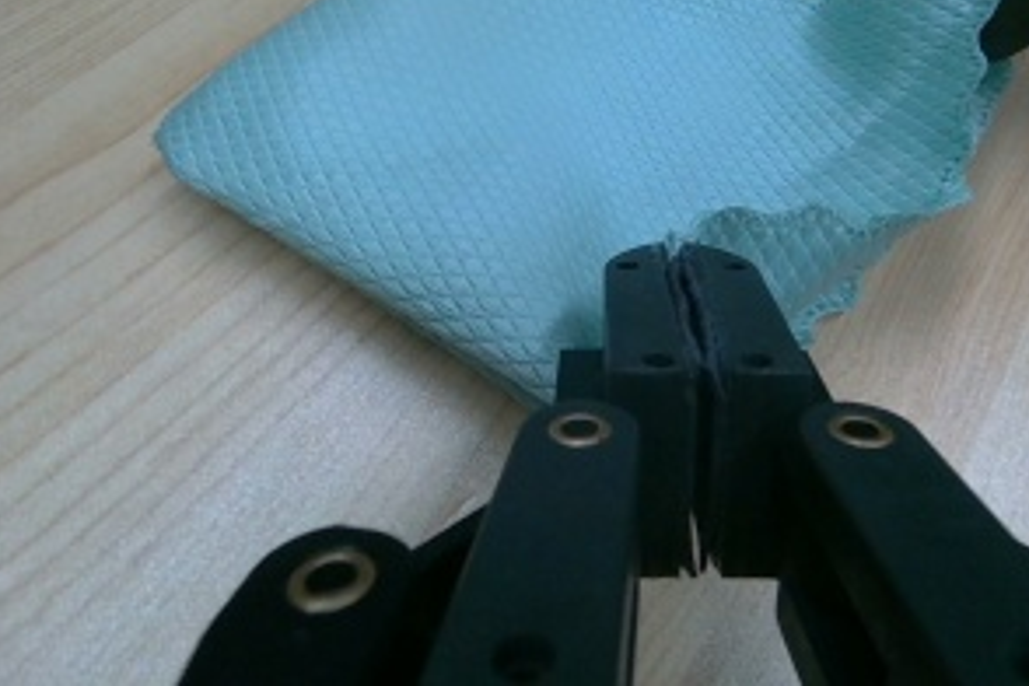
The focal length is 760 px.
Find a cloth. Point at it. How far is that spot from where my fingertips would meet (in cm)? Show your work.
Where the fingertips would meet: pixel (663, 317), depth ≈ 11.4 cm
Cloth: pixel (589, 82), depth ≈ 14.4 cm
Forward = object depth − fingertip depth = 14.4 − 11.4 = 3.0 cm
Right of the fingertips ≈ -1.1 cm
Down from the fingertips ≈ -4.2 cm
Total distance = √(forward² + right² + down²) = √(3.0² + (-1.1)² + (-4.2)²) = 5.3 cm
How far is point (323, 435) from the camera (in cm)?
11.7
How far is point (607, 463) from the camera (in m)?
0.067
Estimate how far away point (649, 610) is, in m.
0.107
